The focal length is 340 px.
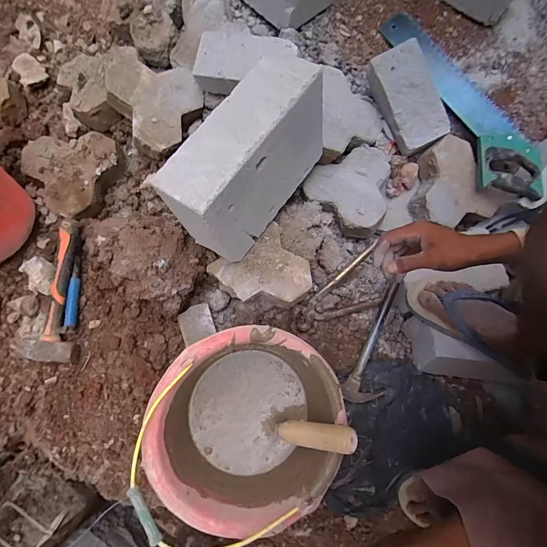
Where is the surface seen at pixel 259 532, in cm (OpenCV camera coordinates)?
(-2.0, 35.7, 46.8)

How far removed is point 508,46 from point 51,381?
4.224 feet

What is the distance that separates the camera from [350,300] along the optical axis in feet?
2.316

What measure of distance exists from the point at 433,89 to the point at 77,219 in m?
0.816

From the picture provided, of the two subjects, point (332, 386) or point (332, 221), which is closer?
point (332, 386)

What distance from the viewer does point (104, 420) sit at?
70.0 cm

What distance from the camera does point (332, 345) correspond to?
2.307 ft

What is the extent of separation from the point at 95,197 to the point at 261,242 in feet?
1.238

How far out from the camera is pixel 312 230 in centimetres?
73.7

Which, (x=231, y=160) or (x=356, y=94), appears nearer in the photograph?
(x=231, y=160)

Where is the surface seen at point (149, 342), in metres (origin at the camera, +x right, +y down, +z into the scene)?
(-0.253, 0.140, 0.689)

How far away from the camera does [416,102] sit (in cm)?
73.6

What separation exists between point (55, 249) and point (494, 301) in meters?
0.880

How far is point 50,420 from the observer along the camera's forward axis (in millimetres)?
714

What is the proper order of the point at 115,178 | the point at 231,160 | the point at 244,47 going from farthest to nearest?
the point at 115,178
the point at 244,47
the point at 231,160

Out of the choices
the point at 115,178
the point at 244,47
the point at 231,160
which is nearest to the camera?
the point at 231,160

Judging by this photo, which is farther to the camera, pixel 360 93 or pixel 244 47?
pixel 360 93

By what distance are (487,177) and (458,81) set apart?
239 mm

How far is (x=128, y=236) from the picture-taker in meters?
0.594

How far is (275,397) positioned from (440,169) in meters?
0.585

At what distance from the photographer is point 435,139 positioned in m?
0.755

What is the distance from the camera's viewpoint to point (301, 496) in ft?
1.642

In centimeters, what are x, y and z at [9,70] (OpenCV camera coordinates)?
(-63.6, -49.1, 81.6)
